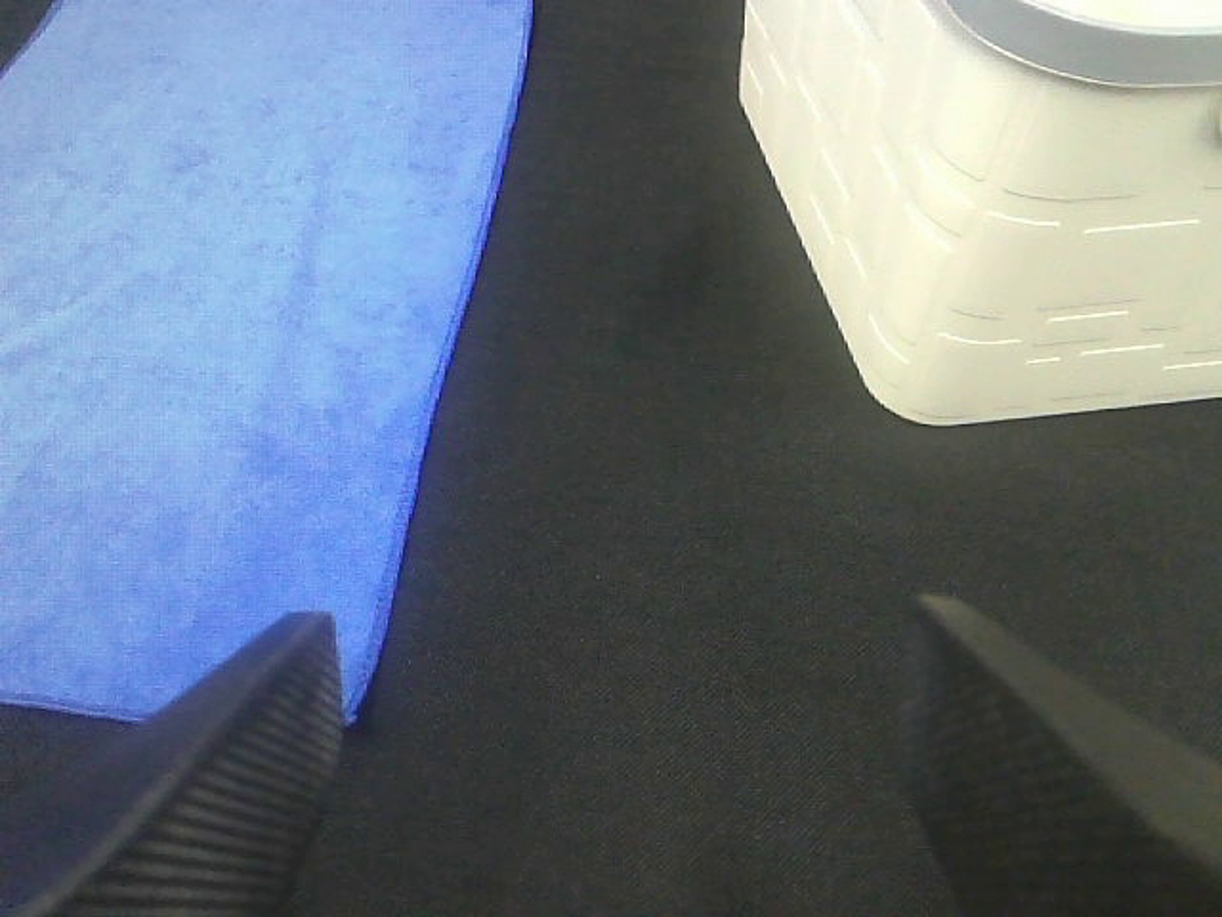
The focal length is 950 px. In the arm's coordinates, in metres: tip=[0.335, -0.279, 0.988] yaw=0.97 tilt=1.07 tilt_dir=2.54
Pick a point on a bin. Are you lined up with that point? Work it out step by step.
Bin: at (993, 191)
Where the gripper would land if lowered vertically: below the picture
Error right in the picture ~ 0.140 m
Error up in the picture ~ 0.229 m
Picture right, in the arm's axes = (cos(yaw), sin(yaw)) = (cos(0.97), sin(0.97)) = (0.565, 0.825)
Picture up, in the arm's axes = (-sin(yaw), cos(yaw)) = (-0.825, 0.565)
Move = error right * picture right + error up * picture up = 0.140 * (0.565, 0.825) + 0.229 * (-0.825, 0.565) = (-0.110, 0.245) m
Goal = tip + move = (0.335, -0.279) + (-0.110, 0.245) = (0.225, -0.034) m
Distance to move = sqrt((-0.110)**2 + 0.245**2) = 0.269 m
Lined up (within 0.02 m)? 0.269 >= 0.02, so no
